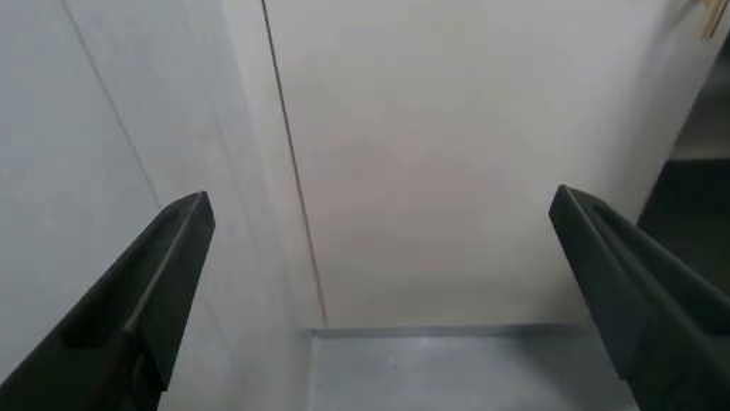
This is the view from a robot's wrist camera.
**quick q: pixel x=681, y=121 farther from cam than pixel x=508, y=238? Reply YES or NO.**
NO

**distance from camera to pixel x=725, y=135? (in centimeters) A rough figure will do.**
49cm.

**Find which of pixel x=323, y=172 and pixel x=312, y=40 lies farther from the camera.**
Pixel x=323, y=172 lies farther out.

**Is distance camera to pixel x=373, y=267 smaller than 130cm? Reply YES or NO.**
YES

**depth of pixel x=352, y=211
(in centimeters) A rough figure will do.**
It's 55cm away.

